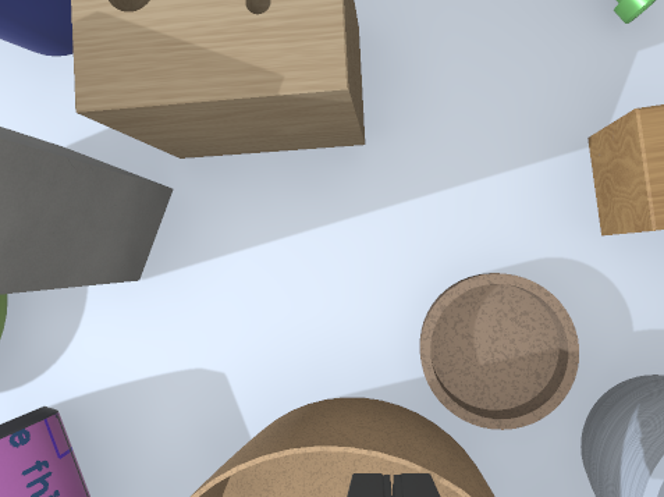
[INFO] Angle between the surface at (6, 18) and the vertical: 7°
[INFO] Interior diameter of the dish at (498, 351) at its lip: 2.1 inches
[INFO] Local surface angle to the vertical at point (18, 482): 34°
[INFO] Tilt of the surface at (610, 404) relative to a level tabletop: 81°
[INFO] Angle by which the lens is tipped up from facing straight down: 8°
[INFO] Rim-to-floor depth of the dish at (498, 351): 0.4 inches
